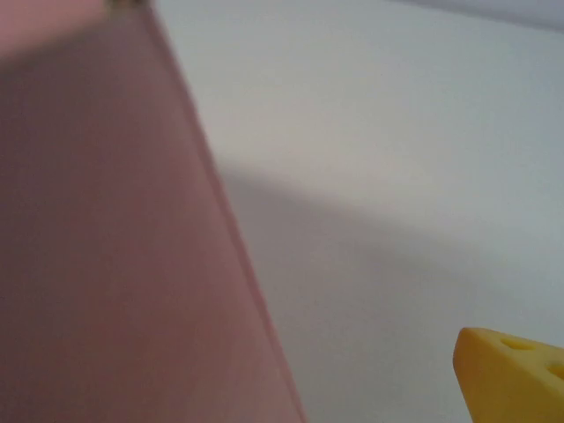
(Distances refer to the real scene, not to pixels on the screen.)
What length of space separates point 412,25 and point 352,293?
13.82 inches

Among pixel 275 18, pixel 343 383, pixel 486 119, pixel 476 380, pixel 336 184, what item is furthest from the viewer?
pixel 275 18

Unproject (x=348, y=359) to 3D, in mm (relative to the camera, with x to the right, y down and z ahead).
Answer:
(36, 84, 192)

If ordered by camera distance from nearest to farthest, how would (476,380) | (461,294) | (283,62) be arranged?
(476,380)
(461,294)
(283,62)

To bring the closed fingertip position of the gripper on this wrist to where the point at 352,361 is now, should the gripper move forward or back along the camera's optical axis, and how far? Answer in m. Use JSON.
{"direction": "forward", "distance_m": 0.098}

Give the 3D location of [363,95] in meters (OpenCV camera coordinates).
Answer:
(0.077, -0.111, 0.331)

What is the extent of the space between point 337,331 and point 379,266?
52mm

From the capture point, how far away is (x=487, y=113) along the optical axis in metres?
0.312

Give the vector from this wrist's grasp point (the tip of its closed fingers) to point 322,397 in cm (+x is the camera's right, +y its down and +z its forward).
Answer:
(2.0, 6.4, 8.8)

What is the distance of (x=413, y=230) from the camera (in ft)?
0.791

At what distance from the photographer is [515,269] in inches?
8.74

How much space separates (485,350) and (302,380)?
127mm

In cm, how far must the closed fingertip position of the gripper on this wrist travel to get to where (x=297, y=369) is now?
11.0

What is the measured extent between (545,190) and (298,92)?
0.224 metres

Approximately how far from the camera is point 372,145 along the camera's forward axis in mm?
291

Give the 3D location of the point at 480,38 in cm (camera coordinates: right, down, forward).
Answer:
(22.4, -19.6, 38.7)

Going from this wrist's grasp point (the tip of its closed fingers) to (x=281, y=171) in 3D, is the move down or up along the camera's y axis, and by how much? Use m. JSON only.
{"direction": "up", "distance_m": 0.067}

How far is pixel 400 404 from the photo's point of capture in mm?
179

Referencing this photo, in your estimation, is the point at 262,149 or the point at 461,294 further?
the point at 262,149

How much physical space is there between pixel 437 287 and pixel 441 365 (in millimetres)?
47

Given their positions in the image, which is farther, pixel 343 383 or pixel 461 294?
pixel 461 294

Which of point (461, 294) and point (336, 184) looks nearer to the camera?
point (461, 294)

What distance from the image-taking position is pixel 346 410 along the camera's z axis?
7.00 inches

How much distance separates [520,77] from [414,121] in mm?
136

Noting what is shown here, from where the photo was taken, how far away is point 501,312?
206 millimetres

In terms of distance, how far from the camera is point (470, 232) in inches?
9.43

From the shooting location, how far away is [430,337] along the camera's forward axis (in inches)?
7.80
